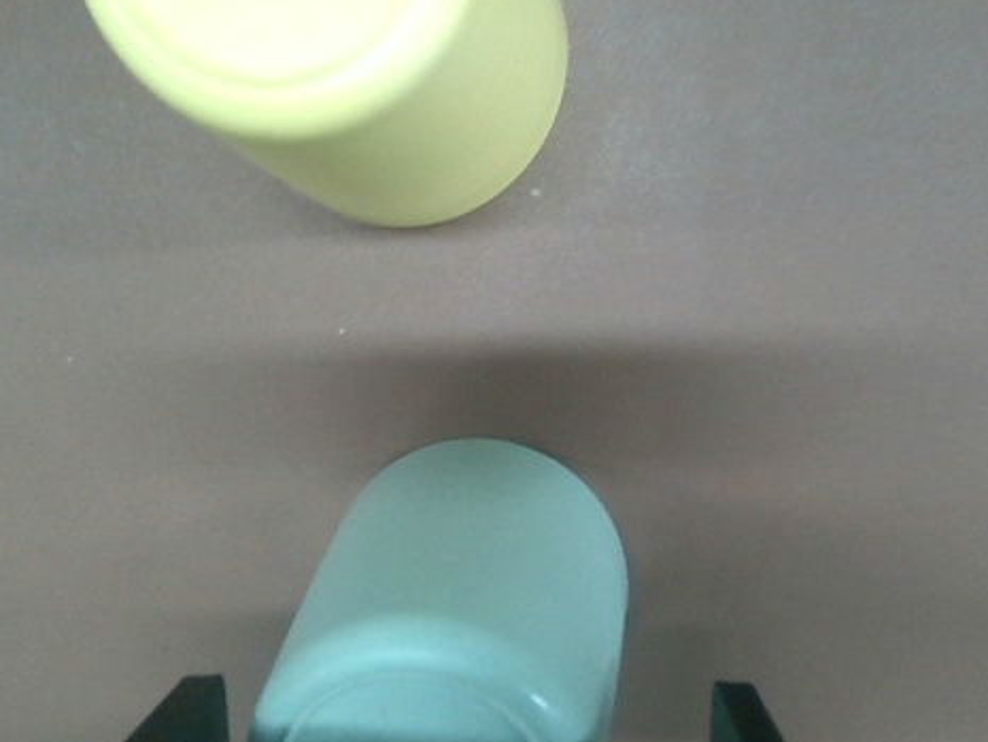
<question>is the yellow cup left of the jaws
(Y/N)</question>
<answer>Y</answer>
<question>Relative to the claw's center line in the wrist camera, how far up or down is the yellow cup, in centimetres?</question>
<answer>up: 11.3</answer>
